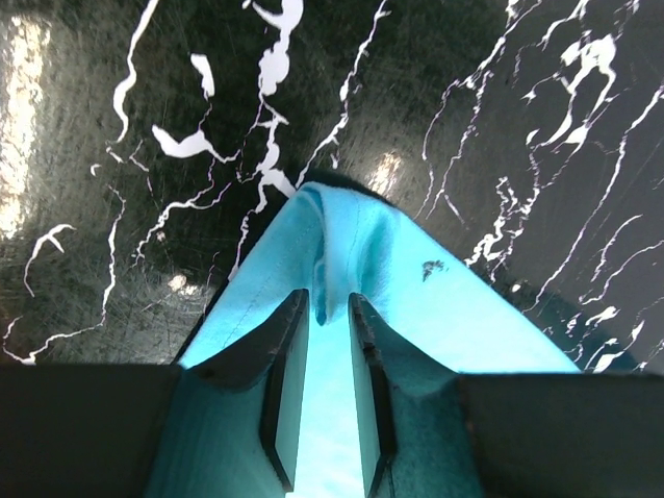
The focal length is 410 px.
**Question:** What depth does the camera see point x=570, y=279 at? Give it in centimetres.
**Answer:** Approximately 20.8 cm.

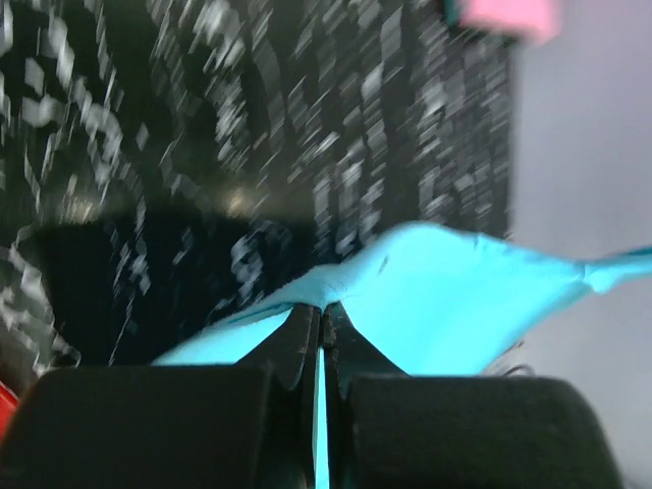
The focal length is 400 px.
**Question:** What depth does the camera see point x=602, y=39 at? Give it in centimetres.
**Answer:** Approximately 65.3 cm.

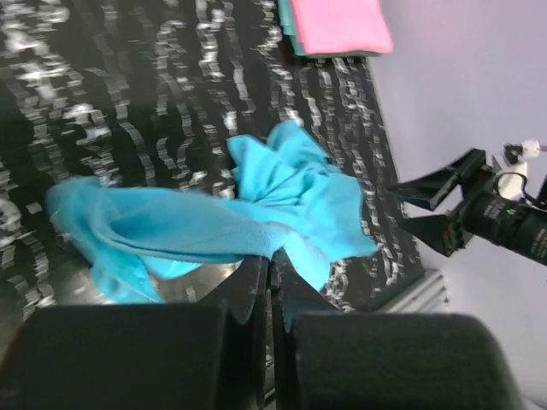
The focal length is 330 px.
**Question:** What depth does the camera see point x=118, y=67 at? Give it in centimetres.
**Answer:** Approximately 39.6 cm.

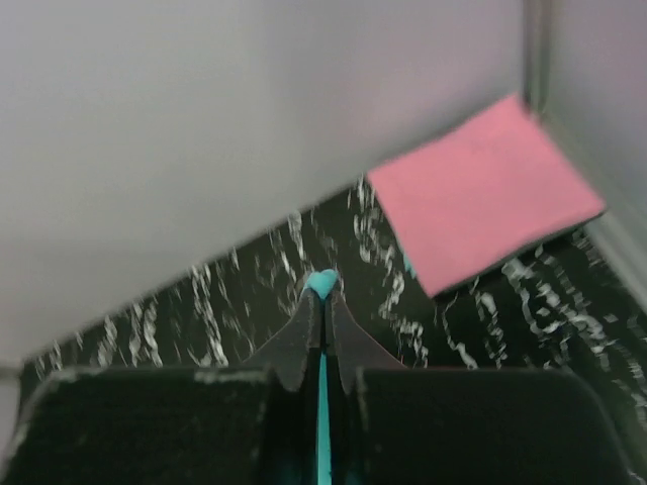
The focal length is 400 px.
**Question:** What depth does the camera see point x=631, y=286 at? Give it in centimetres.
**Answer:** Approximately 47.6 cm.

